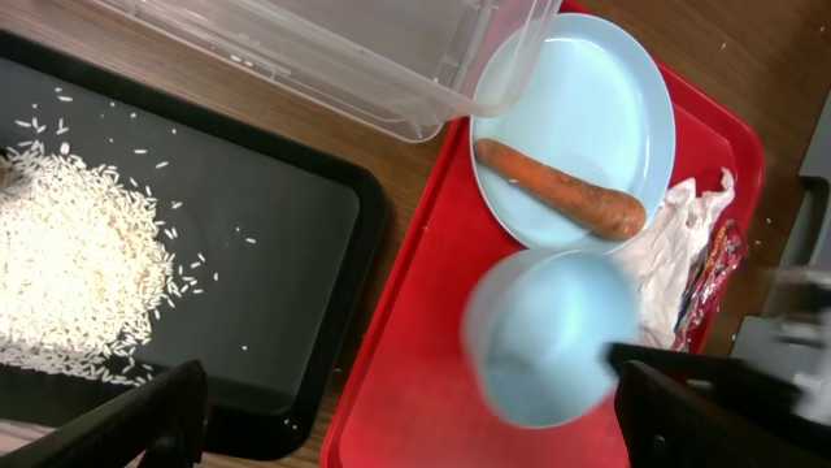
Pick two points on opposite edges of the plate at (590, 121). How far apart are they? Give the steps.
True span ≈ 17.9 cm
Edges: (509, 232), (652, 60)
Apparent span = √((652 − 509)² + (232 − 60)²) = 224 px
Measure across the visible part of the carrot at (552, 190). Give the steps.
True span ≈ 13.6 cm
Edges: (478, 160), (643, 227)
Apparent span = √((643 − 478)² + (227 − 160)²) = 178 px
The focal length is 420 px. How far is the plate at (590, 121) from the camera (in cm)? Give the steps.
Depth = focal length × true span / apparent span = 420 × 17.9 / 224 = 33.6 cm
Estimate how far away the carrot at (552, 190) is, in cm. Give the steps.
Depth = focal length × true span / apparent span = 420 × 13.6 / 178 = 32.1 cm
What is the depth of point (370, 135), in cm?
29.4
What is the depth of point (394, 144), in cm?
30.0
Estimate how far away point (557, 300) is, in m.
0.295
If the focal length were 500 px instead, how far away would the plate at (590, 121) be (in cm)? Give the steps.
Depth = focal length × true span / apparent span = 500 × 17.9 / 224 = 40.0 cm
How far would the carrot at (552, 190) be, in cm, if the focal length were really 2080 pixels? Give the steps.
Depth = focal length × true span / apparent span = 2080 × 13.6 / 178 = 158.9 cm
